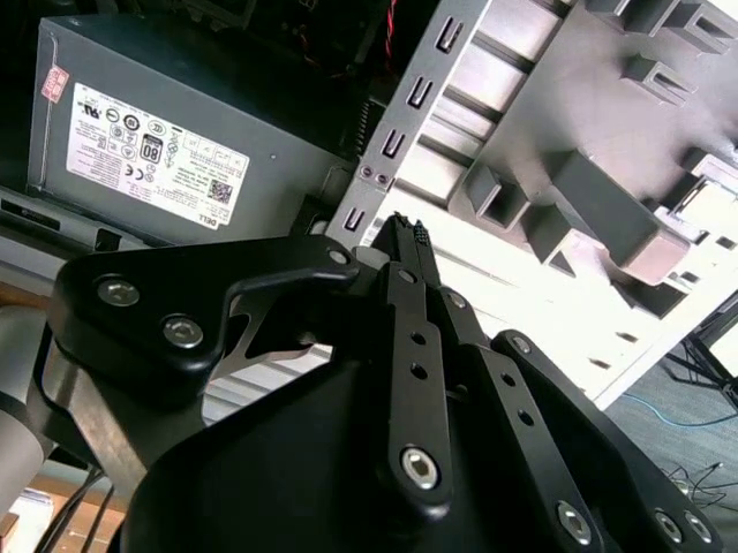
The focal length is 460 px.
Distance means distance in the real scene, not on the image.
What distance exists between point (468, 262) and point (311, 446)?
35.7cm

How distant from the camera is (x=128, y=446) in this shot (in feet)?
0.217

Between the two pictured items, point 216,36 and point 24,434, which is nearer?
point 216,36

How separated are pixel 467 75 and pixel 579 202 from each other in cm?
12.0

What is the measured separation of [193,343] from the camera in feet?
0.238

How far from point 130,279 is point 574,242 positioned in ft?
1.245

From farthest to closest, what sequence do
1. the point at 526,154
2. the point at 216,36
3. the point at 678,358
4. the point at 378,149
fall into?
the point at 678,358, the point at 526,154, the point at 216,36, the point at 378,149

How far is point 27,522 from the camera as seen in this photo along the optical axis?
83.1 cm

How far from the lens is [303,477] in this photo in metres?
0.063

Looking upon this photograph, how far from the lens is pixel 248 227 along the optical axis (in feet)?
0.731

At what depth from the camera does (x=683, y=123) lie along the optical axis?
33.4 cm

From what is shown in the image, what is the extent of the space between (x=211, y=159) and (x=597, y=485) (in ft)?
0.620

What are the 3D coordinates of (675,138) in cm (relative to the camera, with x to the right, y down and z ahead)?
(23.1, -10.2, 33.9)

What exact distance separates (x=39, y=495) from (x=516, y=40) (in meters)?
0.999

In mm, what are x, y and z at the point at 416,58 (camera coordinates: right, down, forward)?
(18, -79, 166)

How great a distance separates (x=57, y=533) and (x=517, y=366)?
0.564 metres

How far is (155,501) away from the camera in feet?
0.175

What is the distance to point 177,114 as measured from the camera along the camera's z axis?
0.641ft

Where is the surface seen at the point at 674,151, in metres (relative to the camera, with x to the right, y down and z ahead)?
(0.234, -0.094, 0.345)

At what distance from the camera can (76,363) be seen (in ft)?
0.242

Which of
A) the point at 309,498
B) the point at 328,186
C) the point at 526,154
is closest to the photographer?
the point at 309,498

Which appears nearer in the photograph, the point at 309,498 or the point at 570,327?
the point at 309,498

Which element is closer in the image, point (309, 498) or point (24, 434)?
point (309, 498)
